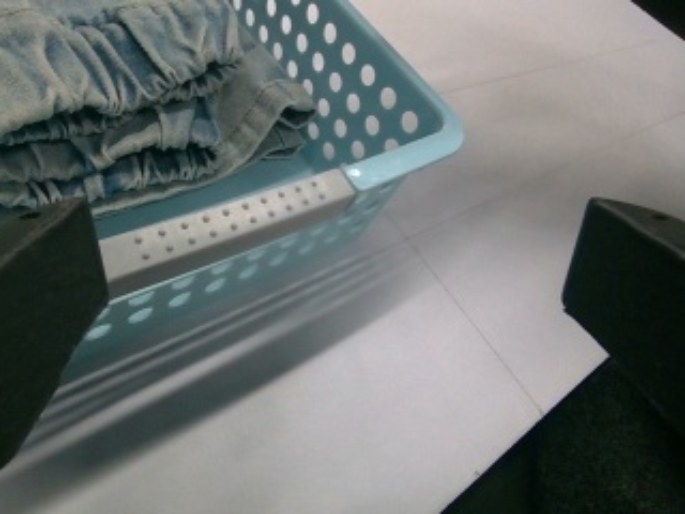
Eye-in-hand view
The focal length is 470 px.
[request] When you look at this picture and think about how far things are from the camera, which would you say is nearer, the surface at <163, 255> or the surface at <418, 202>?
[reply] surface at <163, 255>
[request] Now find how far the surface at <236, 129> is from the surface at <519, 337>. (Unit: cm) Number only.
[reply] 17.7
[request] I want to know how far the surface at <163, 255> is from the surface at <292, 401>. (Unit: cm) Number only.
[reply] 9.9
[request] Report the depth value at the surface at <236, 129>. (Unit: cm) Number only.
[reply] 22.2
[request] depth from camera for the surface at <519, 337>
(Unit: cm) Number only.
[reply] 24.6
